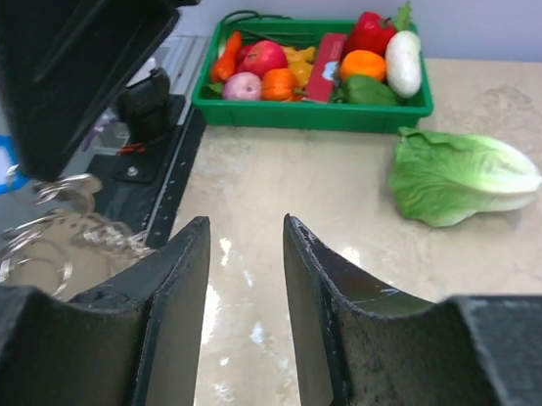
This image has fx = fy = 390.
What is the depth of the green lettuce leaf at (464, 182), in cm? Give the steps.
Physical size ≈ 11.0 cm
Opposite edges: (461, 220), (470, 135)
Size in pixels = √((470 - 461)² + (220 - 135)²) = 85 px
Depth = focal length · physical size / size in pixels = 390 · 11.0 / 85 = 50.5 cm
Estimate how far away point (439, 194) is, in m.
0.482
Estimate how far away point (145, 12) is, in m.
0.142
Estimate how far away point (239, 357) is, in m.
0.431
